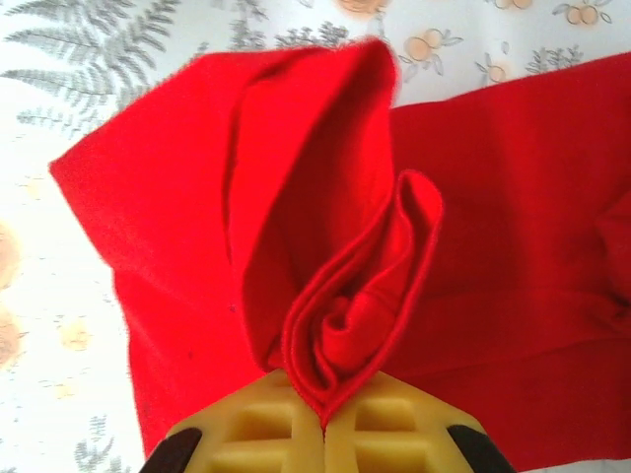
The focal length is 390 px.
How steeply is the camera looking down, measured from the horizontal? 88°
